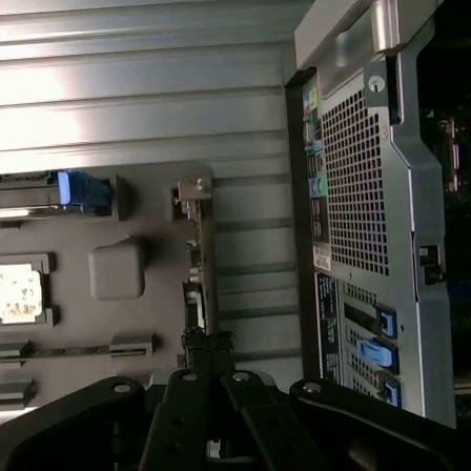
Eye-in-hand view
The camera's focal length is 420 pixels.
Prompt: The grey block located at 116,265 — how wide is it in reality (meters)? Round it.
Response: 0.03 metres.

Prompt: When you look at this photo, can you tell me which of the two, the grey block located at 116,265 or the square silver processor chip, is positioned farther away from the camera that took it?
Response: The square silver processor chip.

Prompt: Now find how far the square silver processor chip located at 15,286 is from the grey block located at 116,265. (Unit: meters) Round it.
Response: 0.16 metres.

